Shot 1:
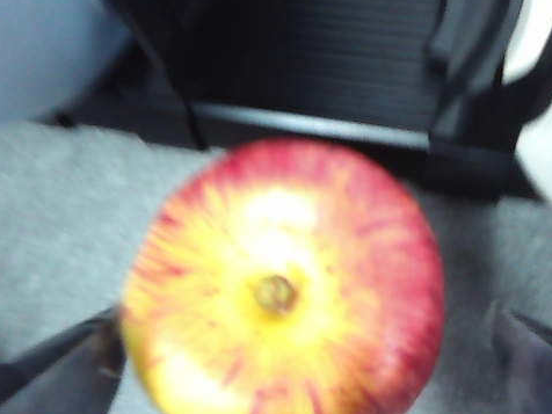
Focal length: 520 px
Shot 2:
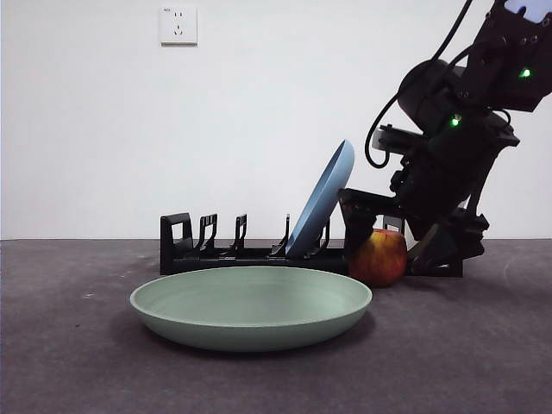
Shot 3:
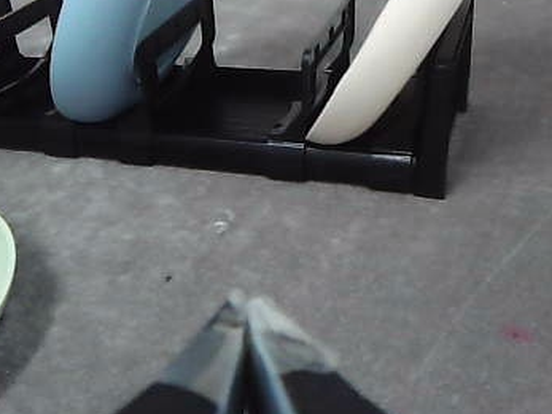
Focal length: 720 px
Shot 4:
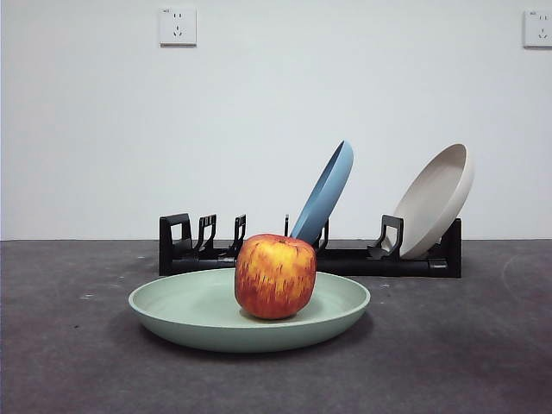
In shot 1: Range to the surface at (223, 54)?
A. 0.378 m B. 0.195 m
B
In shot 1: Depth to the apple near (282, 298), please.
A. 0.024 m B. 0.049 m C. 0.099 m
C
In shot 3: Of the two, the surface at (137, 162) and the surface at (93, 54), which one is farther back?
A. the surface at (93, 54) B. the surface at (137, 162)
B
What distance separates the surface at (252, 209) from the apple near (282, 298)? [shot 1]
0.019 m.
